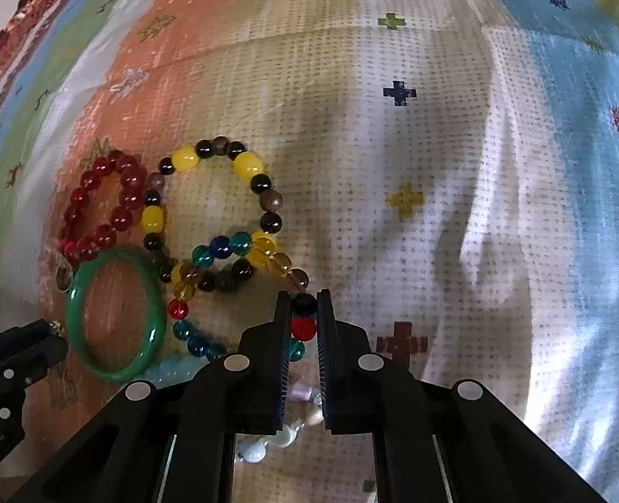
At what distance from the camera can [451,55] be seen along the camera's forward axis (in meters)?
0.133

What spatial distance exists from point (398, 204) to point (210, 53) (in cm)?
15.6

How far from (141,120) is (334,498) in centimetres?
22.8

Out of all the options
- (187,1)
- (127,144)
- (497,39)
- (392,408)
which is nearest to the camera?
(392,408)

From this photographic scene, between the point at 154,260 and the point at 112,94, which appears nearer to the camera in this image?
the point at 154,260

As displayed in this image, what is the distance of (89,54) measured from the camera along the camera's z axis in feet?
0.710

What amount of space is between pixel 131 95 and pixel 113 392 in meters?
0.193

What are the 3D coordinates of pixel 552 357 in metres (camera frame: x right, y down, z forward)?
(0.099, 0.046, 0.097)

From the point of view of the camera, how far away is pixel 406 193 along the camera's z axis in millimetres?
125

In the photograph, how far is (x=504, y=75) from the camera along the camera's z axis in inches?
4.88

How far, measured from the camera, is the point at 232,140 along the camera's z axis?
150 mm

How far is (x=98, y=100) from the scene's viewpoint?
189 mm

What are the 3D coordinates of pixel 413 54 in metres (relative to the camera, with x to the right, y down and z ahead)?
(0.055, -0.103, 0.138)

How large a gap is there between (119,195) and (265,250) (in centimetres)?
9.5

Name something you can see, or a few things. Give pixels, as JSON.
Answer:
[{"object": "red bead bracelet", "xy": [102, 209]}, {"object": "green bangle", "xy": [118, 317]}, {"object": "multicoloured glass bead bracelet", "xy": [227, 250]}]

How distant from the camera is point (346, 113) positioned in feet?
0.455

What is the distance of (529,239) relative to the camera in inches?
4.34

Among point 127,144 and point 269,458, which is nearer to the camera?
point 269,458
